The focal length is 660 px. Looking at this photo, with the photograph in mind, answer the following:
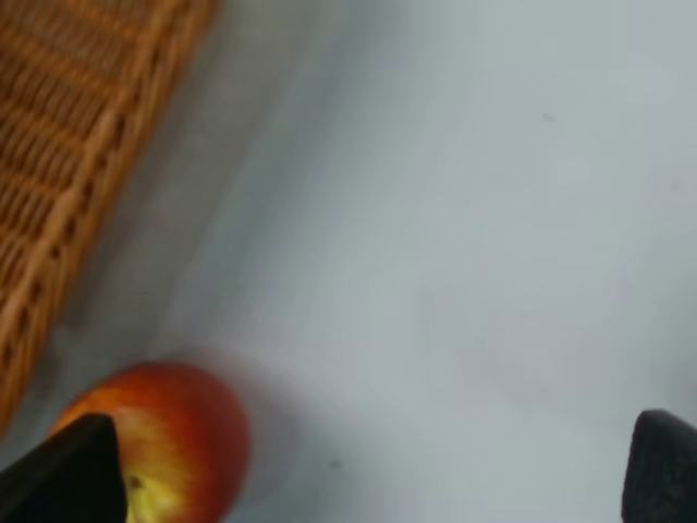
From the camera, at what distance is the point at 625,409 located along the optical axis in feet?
1.032

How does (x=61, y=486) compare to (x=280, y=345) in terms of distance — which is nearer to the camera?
(x=61, y=486)

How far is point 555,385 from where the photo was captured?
31.3 centimetres

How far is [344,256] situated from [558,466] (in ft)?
0.471

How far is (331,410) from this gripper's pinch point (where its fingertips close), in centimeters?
19.8

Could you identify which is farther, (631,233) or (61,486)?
(631,233)

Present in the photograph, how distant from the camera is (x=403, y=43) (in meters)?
0.288

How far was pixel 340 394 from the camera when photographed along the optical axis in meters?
0.312

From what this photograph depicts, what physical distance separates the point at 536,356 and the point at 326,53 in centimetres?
16.7

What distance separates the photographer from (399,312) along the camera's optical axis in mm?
306

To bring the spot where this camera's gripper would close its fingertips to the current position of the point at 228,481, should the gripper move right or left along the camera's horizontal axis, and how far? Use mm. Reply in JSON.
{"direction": "left", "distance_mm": 51}

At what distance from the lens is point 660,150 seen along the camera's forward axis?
0.296 meters

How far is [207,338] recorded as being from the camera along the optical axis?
308 mm

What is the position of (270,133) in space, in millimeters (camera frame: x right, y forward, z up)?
(-35, 294, 57)

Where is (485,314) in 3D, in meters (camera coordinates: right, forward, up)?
(0.062, 0.307, -0.024)

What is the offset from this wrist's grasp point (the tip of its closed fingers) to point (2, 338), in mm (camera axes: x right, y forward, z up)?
(-125, 117, 3)

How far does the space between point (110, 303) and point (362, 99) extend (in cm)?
14.7

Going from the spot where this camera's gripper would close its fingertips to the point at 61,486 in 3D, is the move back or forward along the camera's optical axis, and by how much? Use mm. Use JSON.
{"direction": "back", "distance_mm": 23}

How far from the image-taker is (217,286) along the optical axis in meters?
0.305

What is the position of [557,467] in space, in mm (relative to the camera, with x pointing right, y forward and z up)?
(98, 319, -98)

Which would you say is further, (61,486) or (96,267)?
(96,267)

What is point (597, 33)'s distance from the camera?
0.287 metres

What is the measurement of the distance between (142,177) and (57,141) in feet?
0.120

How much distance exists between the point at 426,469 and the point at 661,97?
19.9 centimetres

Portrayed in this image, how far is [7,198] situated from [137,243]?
0.055 meters
